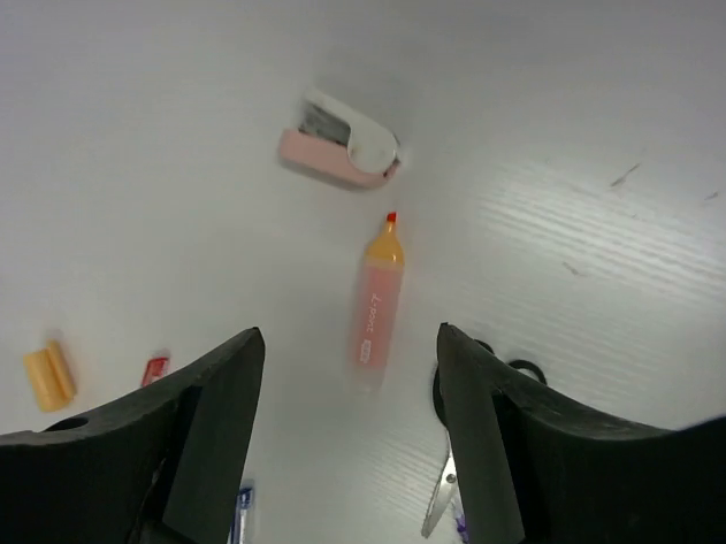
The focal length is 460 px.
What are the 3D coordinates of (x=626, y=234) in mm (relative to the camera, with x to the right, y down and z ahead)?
(137, -20, 235)

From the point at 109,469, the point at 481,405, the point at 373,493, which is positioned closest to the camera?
the point at 109,469

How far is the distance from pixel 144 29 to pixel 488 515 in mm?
326

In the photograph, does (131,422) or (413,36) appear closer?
(131,422)

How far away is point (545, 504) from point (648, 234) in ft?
0.71

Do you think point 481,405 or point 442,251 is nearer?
point 481,405

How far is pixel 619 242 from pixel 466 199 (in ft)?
0.27

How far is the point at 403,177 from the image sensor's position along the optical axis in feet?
0.84

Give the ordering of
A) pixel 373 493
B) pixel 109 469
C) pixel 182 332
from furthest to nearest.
pixel 182 332 → pixel 373 493 → pixel 109 469

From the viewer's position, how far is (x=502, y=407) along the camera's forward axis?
8.2cm

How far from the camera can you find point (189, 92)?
28.1cm

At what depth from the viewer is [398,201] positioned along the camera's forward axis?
0.26 meters

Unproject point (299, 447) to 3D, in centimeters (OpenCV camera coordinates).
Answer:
(-3.8, 10.5, 27.0)

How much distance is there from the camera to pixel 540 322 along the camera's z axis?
0.798 feet

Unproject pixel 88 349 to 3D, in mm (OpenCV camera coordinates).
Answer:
(-181, 51, 297)

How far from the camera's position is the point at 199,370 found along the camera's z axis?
10.4cm

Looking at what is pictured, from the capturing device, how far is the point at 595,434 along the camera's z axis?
6.1 cm

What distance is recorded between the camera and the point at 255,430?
0.903 ft

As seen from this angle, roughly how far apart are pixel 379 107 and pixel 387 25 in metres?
0.05

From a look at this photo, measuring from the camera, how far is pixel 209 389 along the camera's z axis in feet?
0.32

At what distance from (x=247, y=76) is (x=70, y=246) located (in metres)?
0.16

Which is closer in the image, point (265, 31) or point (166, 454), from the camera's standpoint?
point (166, 454)

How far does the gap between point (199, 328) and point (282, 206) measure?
0.09 meters
